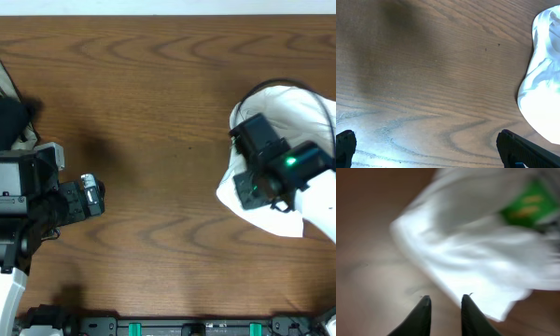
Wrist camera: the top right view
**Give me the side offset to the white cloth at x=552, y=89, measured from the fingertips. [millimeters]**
308 mm right

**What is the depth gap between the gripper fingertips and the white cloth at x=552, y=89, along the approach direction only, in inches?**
10 in

